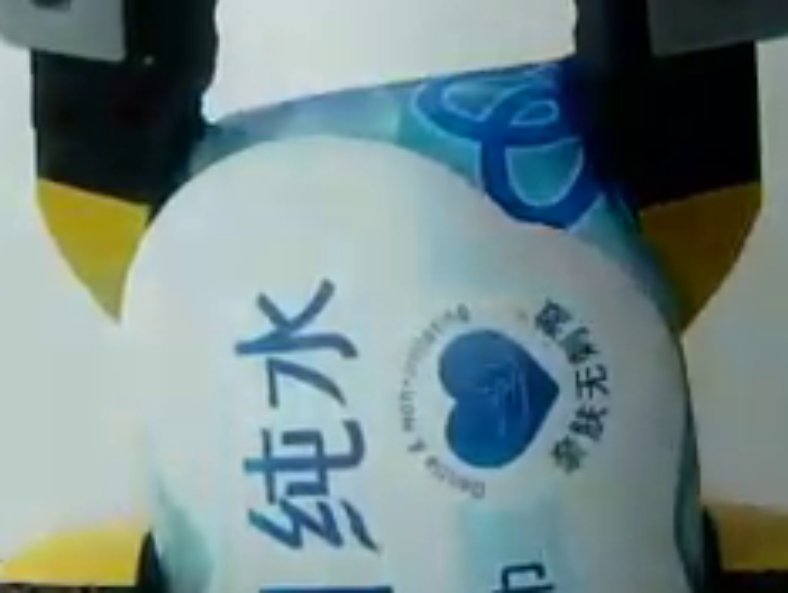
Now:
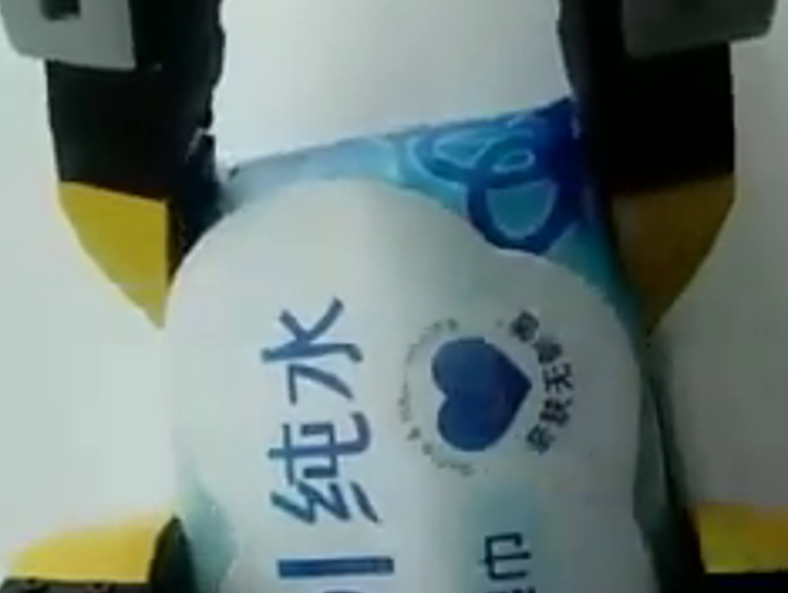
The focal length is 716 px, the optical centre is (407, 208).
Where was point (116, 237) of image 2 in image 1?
moved
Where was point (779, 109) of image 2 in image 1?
hidden
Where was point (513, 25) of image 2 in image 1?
hidden
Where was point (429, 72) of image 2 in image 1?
hidden
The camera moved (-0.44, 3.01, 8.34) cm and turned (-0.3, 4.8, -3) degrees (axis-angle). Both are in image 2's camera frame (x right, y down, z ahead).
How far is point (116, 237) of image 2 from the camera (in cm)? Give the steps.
In image 1: it moved, so can't triangulate
Depth: about 11.5 cm
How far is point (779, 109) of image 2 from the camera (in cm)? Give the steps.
In image 1: hidden, so can't triangulate
Depth: about 18.7 cm
